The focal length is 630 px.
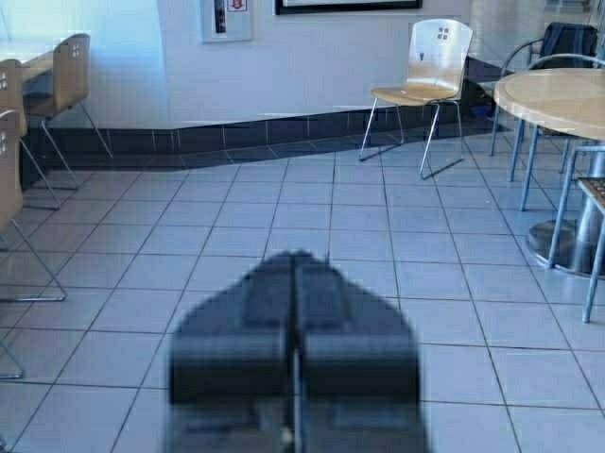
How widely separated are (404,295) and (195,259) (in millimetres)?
864

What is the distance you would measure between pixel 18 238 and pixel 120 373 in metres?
1.127

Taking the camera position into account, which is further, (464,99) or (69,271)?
(464,99)

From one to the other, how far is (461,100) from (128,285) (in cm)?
253.9

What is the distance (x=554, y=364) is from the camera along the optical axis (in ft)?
6.297

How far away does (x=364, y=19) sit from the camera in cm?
347.2

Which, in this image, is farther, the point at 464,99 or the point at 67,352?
the point at 464,99

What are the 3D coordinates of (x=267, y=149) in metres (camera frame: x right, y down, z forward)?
(-0.208, -0.549, 3.591)

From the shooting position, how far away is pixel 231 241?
2.676 m

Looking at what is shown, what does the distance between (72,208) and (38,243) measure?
350 mm

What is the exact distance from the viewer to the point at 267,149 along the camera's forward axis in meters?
3.591

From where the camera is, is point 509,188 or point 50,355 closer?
point 50,355

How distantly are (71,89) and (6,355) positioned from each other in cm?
160.2

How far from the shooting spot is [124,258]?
8.442ft

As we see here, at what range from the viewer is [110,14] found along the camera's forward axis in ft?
10.542

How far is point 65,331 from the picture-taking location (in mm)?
2147

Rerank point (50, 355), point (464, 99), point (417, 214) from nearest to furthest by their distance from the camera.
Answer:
point (50, 355)
point (417, 214)
point (464, 99)

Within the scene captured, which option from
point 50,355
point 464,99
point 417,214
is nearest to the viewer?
point 50,355

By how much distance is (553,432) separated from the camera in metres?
1.682

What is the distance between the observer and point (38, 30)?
3.258 metres

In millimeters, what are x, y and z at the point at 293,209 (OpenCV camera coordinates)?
(-46, -164, 2922)

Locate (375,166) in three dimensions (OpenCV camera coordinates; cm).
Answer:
(38.6, -42.1, 334.7)

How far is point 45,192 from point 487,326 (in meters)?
2.255
